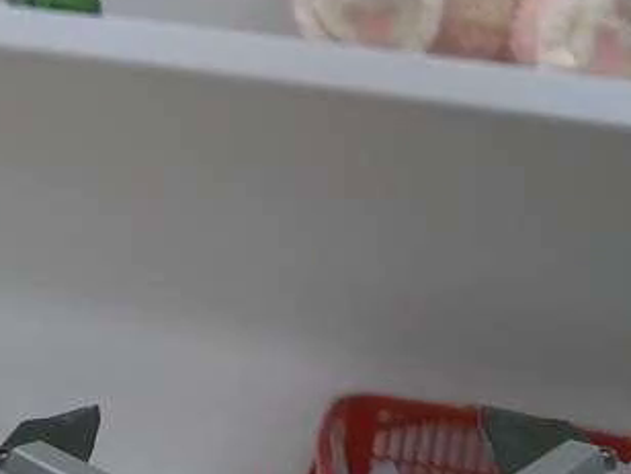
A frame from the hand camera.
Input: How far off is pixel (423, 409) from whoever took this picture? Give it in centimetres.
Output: ~59.9 centimetres
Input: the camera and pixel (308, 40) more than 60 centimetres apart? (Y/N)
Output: N
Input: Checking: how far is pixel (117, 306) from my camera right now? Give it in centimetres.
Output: ~62.3 centimetres
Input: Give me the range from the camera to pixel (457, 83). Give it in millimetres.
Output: ~344 millimetres
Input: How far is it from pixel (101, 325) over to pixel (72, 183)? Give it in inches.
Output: ~4.5 inches
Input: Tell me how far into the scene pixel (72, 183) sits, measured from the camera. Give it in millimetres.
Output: ~611 millimetres
